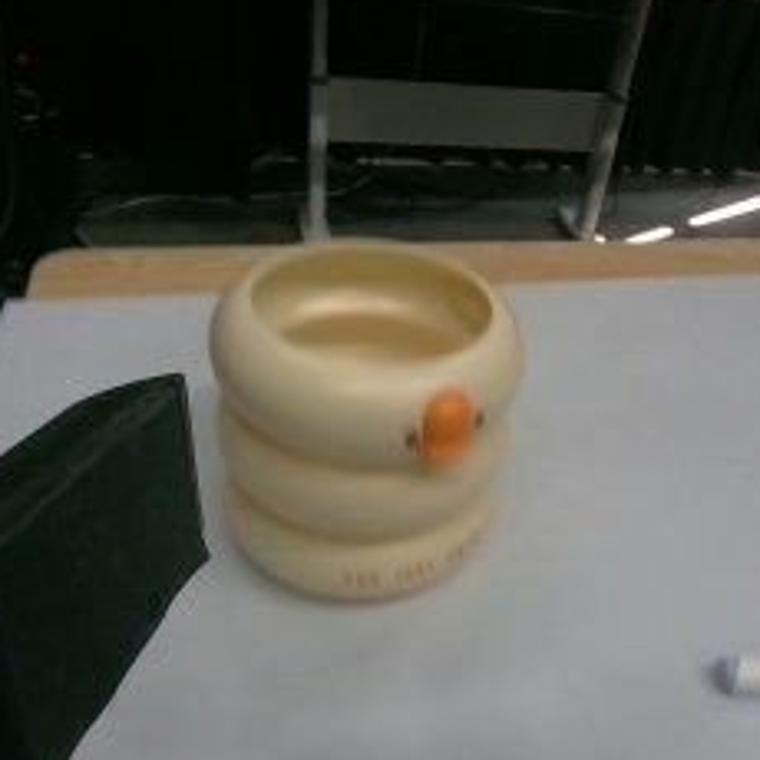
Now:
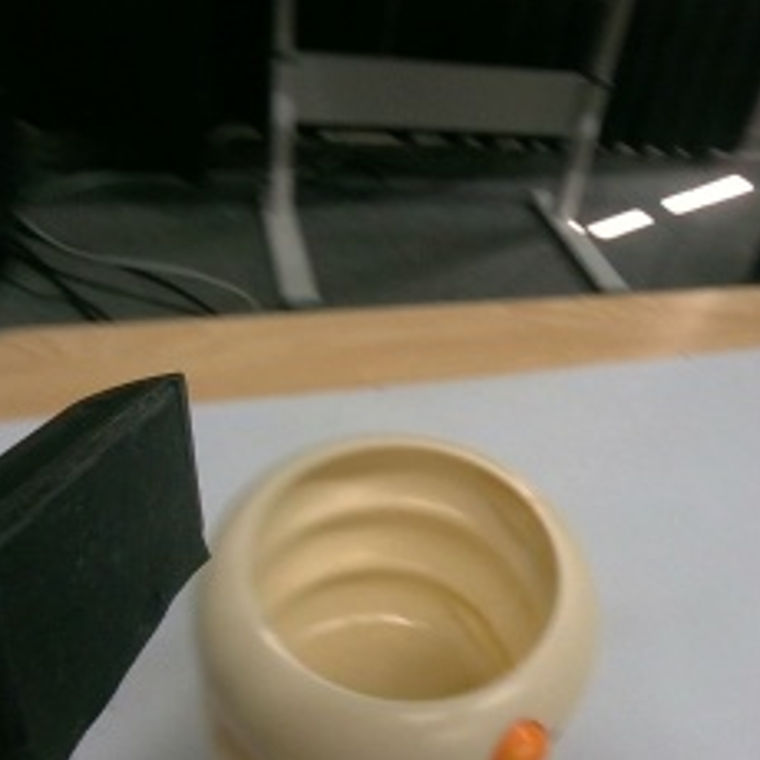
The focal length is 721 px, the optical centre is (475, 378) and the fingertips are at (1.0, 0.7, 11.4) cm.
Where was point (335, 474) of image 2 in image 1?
[320, 276]
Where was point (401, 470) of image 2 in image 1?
[373, 281]
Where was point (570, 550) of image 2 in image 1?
[502, 304]
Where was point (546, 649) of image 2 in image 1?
[477, 352]
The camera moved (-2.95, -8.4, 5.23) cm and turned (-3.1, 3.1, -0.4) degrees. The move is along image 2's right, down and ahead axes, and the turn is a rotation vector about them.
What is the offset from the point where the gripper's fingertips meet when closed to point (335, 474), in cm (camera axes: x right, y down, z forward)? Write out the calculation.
In image 1: (320, 276)
Lens distortion: small
With the camera's turn undone = (320, 276) rotated by (3.1, -3.1, 0.4) degrees = (278, 233)
Disparity in y = 233 - 474 = -241 px
Pixels from centre = 233 - 378 = -145 px
Depth = (focal length · move down - pixels from centre · move ahead) / disparity = (721 · (-8.4) - (-145) · 5.23) / (-241) = (-6056.4 - (-758.35)) / (-241) = -5298.05 / (-241) = 22.0 cm
Right of the camera = (x - centre x) · depth / focal length = (335 - 475) · 22.0 / 721 = -4.3 cm
Down from the camera = (y - centre y) · depth / focal length = (474 - 378) · 22.0 / 721 = 2.9 cm
Offset = (right, down, depth) - fingertips = (-4.3, 2.9, 22.0) - (1.0, 0.7, 11.4) = (-5.3, 2.2, 10.6) cm
Would the fingertips close on that exact spot? no
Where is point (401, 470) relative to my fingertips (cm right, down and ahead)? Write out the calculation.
In image 1: (373, 281)
Lens distortion: small
With the camera's turn undone = (373, 281) rotated by (3.1, -3.1, 0.4) degrees = (333, 239)
Disparity in y = 239 - 470 = -231 px
Pixels from centre = 239 - 378 = -139 px
Depth = (focal length · move down - pixels from centre · move ahead) / disparity = (721 · (-8.4) - (-139) · 5.23) / (-231) = (-6056.4 - (-726.97)) / (-231) = -5329.43 / (-231) = 23.1 cm
Right of the camera = (x - centre x) · depth / focal length = (401 - 475) · 23.1 / 721 = -2.4 cm
Down from the camera = (y - centre y) · depth / focal length = (470 - 378) · 23.1 / 721 = 2.9 cm
Offset = (right, down, depth) - fingertips = (-2.4, 2.9, 23.1) - (1.0, 0.7, 11.4) = (-3.4, 2.2, 11.7) cm
Would the fingertips close on that exact spot? no
